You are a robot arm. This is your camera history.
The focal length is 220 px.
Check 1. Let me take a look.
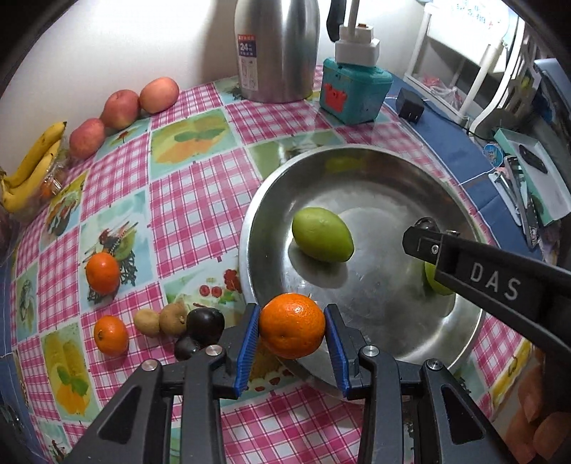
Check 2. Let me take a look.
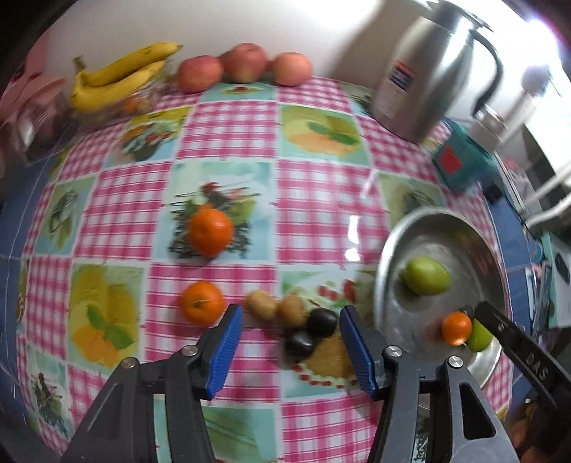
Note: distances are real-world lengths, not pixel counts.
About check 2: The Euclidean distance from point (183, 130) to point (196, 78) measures 11 centimeters.
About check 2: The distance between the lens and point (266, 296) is 17 centimeters.
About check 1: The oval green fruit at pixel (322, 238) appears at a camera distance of 16 centimeters.
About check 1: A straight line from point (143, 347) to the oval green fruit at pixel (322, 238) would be 18 centimeters long.
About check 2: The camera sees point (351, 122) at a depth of 28 centimeters.
